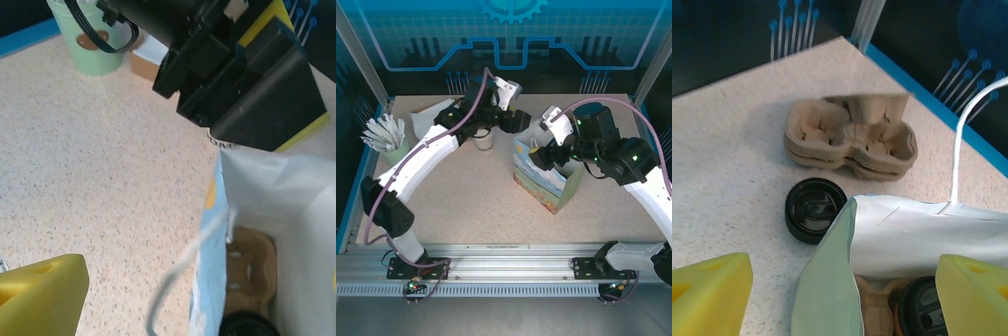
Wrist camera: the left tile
**Question:** How much space is there between your fingertips and the carrier at <249, 265>? Round it. Reply in plain English.
**Answer:** About 37 centimetres straight-line.

